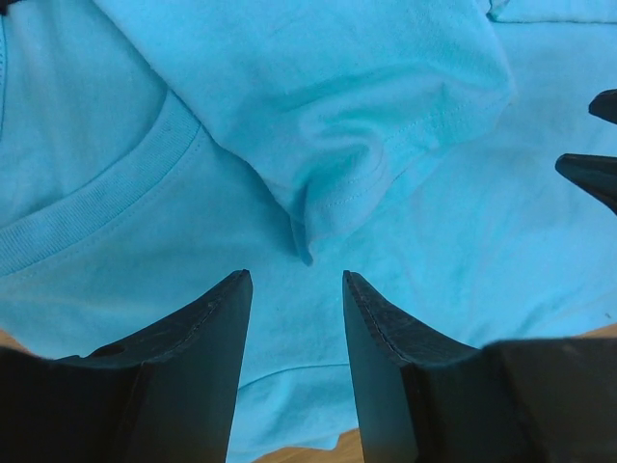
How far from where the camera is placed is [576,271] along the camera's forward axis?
30.4 centimetres

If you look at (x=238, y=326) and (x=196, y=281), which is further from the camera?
(x=196, y=281)

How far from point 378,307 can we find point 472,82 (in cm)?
13.9

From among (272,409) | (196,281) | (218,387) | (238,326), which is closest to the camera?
(218,387)

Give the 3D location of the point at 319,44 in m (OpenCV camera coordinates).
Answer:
(0.004, -0.081, 0.159)

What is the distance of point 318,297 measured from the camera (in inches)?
8.20

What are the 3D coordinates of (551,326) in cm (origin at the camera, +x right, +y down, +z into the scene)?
(20.3, 7.5, 31.5)

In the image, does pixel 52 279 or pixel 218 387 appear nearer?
pixel 218 387

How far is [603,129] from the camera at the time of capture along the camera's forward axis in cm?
26.1

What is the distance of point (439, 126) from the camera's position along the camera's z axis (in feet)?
0.62

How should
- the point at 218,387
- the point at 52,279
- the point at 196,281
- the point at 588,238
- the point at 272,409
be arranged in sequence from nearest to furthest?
1. the point at 218,387
2. the point at 52,279
3. the point at 196,281
4. the point at 272,409
5. the point at 588,238

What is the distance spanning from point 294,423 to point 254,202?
0.14m

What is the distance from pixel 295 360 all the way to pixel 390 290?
69mm

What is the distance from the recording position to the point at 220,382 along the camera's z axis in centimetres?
10.5

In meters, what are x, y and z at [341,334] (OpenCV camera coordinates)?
(0.018, 0.057, 0.220)

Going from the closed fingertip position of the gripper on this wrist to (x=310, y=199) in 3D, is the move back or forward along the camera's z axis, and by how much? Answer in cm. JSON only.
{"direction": "forward", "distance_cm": 2.0}

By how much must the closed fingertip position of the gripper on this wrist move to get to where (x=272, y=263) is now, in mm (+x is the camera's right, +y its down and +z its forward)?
(-14, -3, 42)

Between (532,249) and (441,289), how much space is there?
86 millimetres

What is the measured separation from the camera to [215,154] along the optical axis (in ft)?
0.54

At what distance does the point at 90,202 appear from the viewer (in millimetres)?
150

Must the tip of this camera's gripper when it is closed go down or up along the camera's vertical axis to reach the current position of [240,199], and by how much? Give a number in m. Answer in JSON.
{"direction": "up", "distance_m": 0.034}

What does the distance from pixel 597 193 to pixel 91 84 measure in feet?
0.71

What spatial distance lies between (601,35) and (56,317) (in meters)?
0.34

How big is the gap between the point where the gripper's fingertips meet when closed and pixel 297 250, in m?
0.04

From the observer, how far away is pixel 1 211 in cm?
14.0

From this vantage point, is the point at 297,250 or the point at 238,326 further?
the point at 297,250

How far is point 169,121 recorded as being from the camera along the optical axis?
0.15 meters
